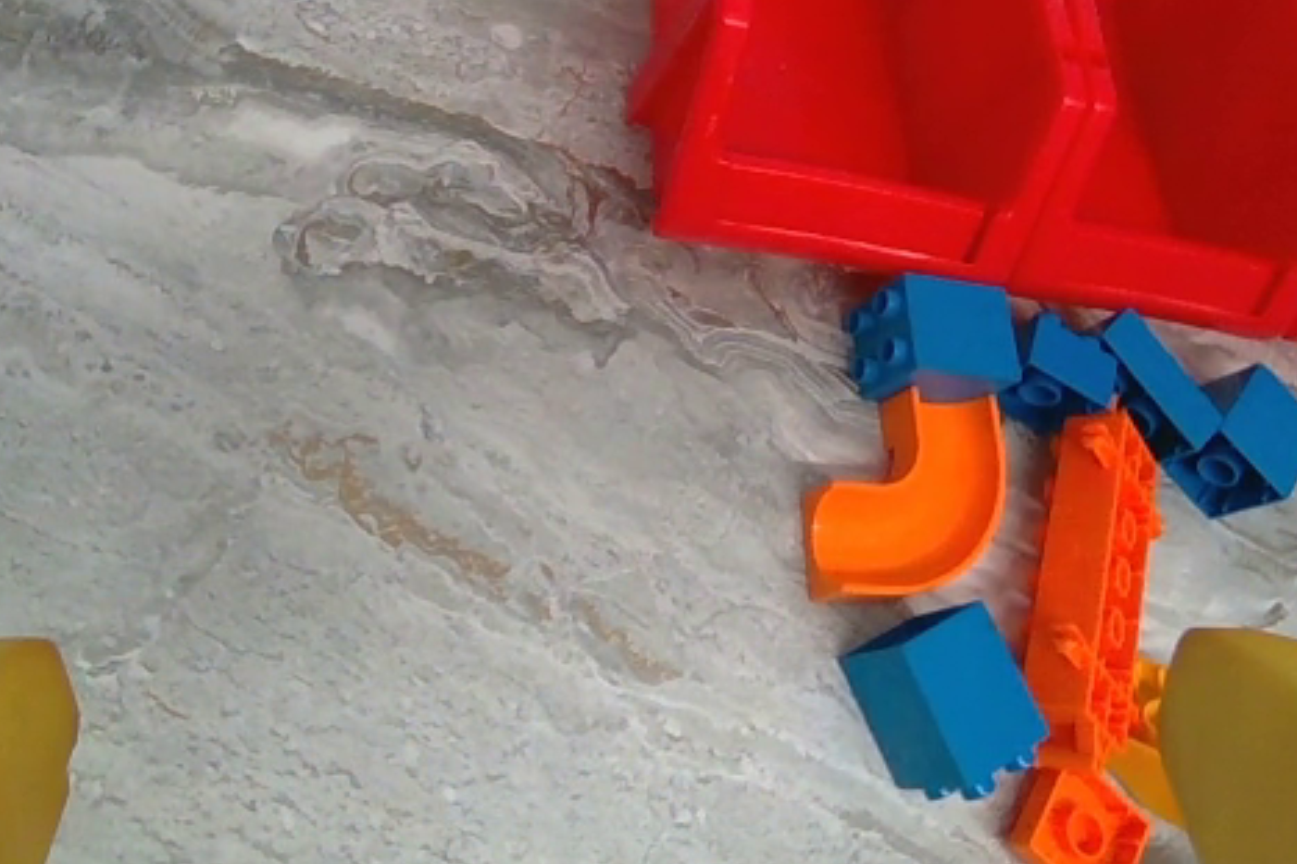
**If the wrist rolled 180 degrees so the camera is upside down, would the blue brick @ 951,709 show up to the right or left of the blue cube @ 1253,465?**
right

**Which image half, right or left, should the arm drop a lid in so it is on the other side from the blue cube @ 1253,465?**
left

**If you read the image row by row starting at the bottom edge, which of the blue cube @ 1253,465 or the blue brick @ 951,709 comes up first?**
the blue brick

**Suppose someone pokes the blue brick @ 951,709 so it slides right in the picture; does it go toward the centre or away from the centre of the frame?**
away from the centre

